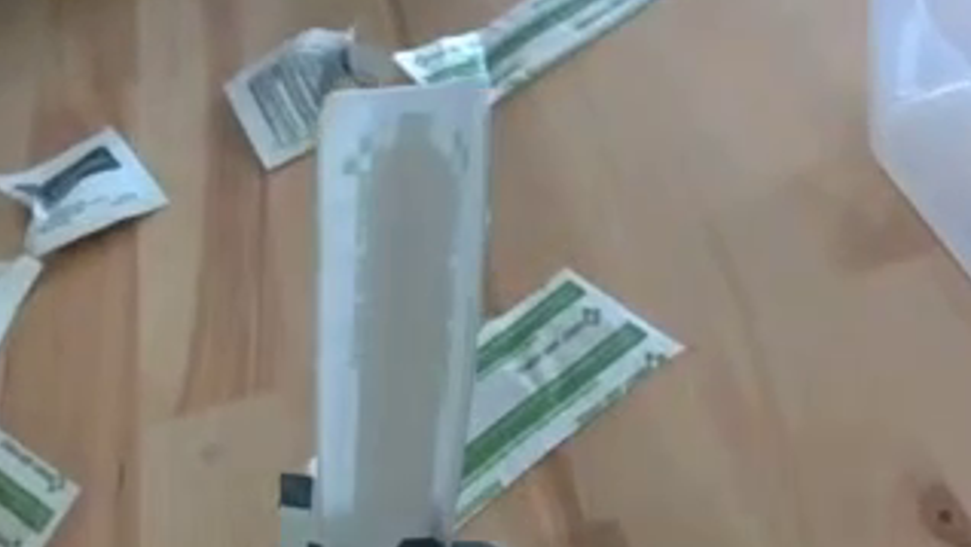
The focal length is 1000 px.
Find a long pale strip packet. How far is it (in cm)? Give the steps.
Position in the image: (401, 310)
Edge pixels: (315, 357), (471, 363)
Span in the image = √((471 - 315)² + (363 - 357)²) = 156 px
Real span ≈ 1.8 cm
Distance from the camera = focal length · real span / span in the image = 1000 · 1.8 / 156 = 11.5 cm
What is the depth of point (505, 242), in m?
0.273
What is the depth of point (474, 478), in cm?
23.1
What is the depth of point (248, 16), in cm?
38.0
